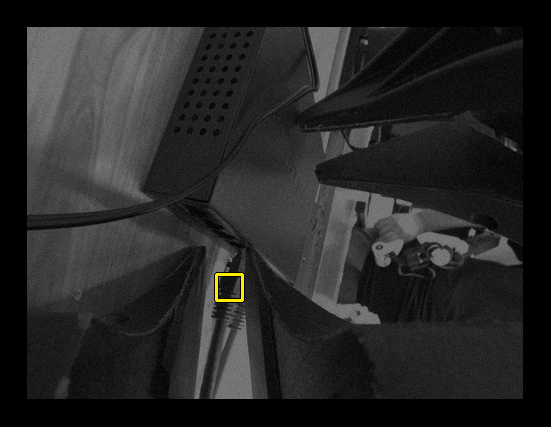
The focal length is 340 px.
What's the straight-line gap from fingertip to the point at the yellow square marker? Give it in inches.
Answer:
0.6 inches
